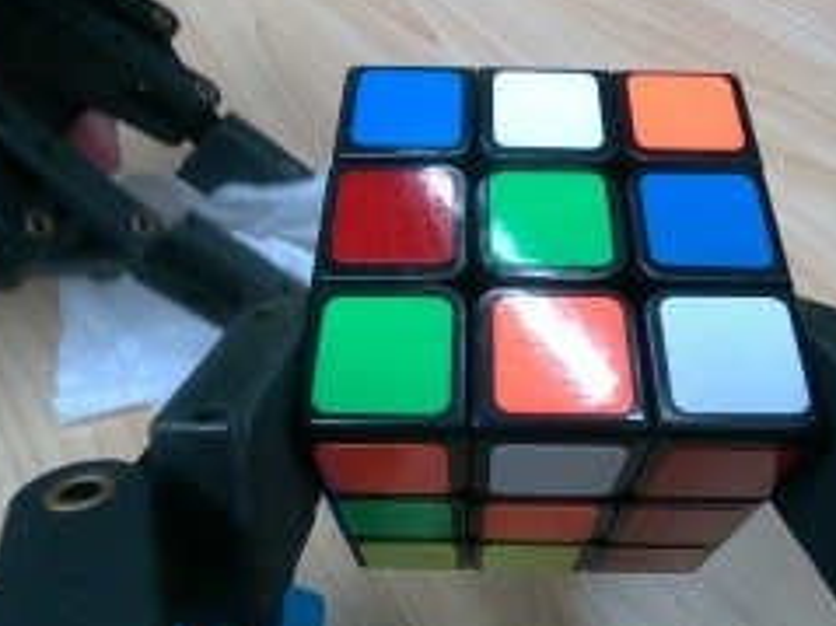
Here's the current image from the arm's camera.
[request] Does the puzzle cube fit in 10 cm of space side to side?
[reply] yes
